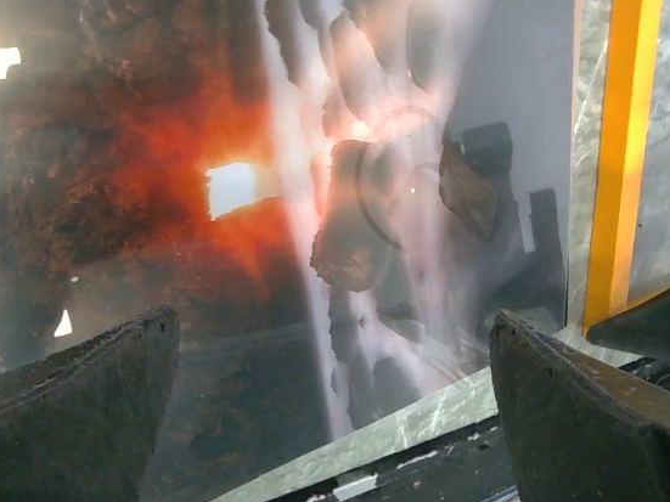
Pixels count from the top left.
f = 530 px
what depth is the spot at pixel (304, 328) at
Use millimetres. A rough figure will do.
Roughly 263 mm
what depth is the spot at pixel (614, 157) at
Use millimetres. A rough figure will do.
Roughly 336 mm
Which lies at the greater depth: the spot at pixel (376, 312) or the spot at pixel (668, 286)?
The spot at pixel (668, 286)
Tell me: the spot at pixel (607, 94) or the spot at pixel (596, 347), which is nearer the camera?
The spot at pixel (607, 94)
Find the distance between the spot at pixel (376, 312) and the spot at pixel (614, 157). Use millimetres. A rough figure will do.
Roughly 195 mm
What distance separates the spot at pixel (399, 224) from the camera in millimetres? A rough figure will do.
Roughly 275 mm
